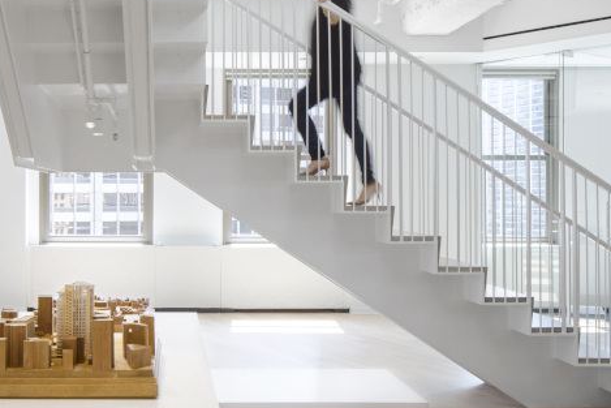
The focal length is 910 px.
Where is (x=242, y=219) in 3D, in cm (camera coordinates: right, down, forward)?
(-39, 10, 564)

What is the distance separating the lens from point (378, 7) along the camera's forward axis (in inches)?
351

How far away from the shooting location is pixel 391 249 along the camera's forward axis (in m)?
5.79

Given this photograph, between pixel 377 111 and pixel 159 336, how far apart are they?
3.91 meters

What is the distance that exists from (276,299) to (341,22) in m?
5.22

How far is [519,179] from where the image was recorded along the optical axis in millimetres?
10389

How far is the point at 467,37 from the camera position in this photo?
30.4ft

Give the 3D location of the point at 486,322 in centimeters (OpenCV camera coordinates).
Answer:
(110, 73, 586)

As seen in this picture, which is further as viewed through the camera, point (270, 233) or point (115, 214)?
point (115, 214)

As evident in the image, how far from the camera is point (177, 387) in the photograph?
154 inches

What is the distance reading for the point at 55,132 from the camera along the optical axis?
5.59 m

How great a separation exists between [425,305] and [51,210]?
574 centimetres

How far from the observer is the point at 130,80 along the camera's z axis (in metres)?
4.59

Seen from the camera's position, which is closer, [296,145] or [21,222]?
[296,145]

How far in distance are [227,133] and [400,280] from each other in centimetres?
141

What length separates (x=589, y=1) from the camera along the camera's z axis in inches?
332

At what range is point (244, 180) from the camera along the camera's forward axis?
5.58 meters

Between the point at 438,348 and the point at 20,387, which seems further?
the point at 438,348

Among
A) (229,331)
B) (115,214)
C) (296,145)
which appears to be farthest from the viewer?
(115,214)

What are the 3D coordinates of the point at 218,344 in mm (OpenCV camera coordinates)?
(-753, 1202, 7814)

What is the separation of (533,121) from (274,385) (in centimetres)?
509

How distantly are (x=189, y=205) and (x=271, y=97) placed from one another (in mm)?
4836

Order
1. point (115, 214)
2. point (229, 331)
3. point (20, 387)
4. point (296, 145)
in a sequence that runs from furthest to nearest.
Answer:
point (115, 214) > point (229, 331) > point (296, 145) > point (20, 387)
